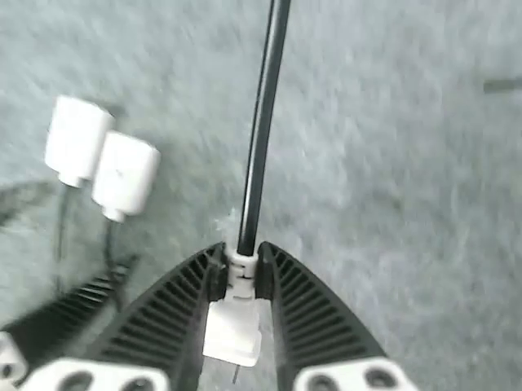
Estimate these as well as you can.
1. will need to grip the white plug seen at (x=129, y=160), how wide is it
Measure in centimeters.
3.8 cm.
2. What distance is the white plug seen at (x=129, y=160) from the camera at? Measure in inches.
10.1 in.
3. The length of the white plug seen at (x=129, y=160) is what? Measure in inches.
2.4 in.
